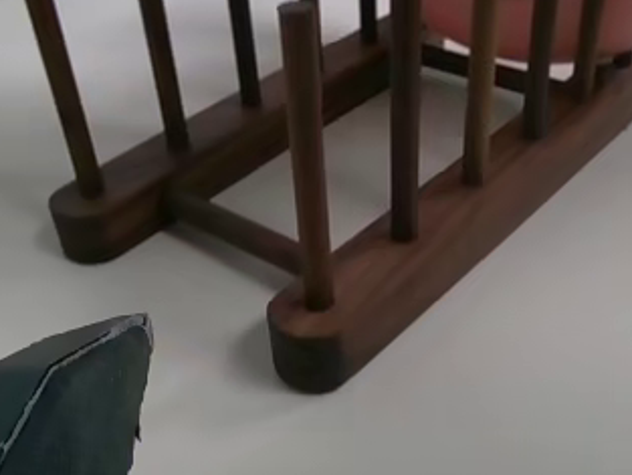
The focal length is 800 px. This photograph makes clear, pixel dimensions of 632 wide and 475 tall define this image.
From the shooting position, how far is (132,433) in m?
0.095

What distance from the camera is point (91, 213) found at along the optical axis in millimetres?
249

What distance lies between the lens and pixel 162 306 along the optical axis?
0.772 feet

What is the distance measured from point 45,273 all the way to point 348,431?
0.115 m

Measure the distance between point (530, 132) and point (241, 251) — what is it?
4.11 inches

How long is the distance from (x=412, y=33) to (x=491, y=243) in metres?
0.081

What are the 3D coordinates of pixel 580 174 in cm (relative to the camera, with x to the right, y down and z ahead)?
(9.4, -2.2, 28.0)

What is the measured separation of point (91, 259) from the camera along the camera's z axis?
0.833ft

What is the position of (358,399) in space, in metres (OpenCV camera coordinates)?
(0.011, 0.041, 0.201)

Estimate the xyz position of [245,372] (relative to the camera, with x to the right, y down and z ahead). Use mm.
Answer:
(-19, 36, 211)

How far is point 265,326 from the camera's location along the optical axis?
226 millimetres

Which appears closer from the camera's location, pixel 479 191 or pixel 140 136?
pixel 479 191

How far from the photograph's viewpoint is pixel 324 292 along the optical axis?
0.657 ft

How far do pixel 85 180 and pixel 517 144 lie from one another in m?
0.140

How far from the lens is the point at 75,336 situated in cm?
8.8

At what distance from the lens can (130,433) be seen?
0.309 feet

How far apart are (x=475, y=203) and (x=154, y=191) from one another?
0.103 m

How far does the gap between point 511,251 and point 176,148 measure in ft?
0.389

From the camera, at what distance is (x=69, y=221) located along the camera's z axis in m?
0.249

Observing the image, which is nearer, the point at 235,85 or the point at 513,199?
the point at 513,199
